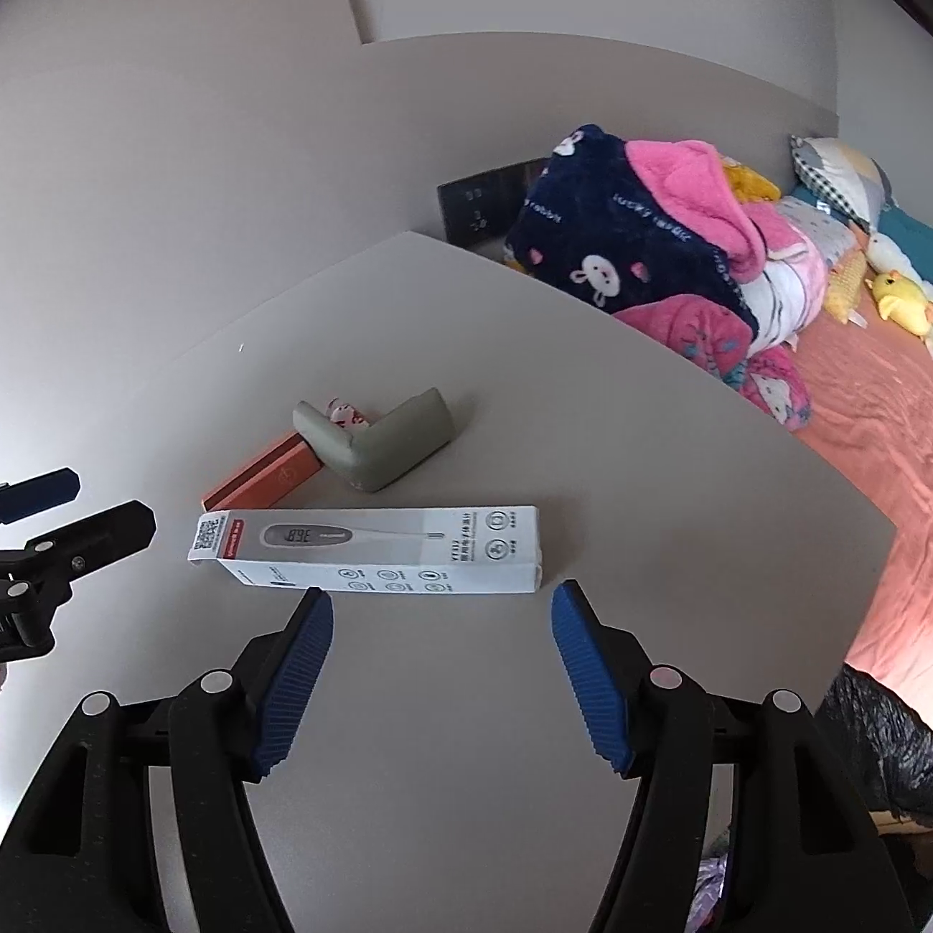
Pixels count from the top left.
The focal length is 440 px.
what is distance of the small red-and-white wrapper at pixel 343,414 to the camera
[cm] Somewhere near 21.5 centimetres.
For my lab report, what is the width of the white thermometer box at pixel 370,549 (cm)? 3.6 centimetres, roughly.
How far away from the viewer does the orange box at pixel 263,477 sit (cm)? That's 21.5 centimetres.
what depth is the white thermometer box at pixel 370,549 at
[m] Close to 0.171 metres.
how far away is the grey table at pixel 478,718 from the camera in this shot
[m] Roughly 0.152 metres from the viewpoint.
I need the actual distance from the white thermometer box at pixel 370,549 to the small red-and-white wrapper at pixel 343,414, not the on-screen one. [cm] Approximately 7.7 centimetres.
